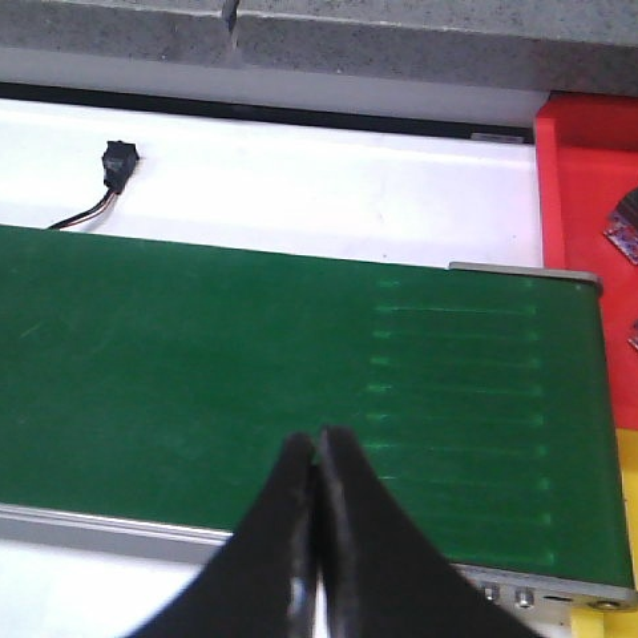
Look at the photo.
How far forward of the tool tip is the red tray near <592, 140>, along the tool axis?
~15in.
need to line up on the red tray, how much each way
Right 8in and up 1in.
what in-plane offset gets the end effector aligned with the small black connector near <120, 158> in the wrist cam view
Left 6in and up 0in.
